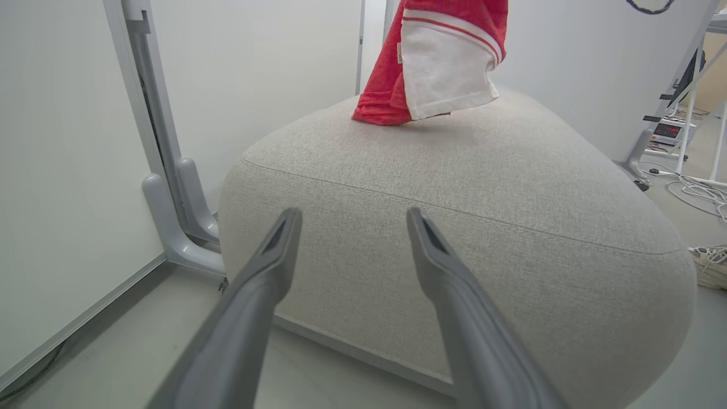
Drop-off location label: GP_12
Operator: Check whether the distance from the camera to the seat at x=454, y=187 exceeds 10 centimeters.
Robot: yes
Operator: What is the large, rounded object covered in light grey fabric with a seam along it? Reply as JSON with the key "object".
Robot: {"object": "padded seat"}
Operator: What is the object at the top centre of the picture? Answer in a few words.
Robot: A red and white cloth
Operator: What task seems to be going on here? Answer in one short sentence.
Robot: A robot gripper seems to be handling a cloth on a padded seat.
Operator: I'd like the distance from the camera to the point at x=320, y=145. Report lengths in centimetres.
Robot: ~35.4 centimeters
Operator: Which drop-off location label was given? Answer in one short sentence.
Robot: The drop-off location label is GP_12.
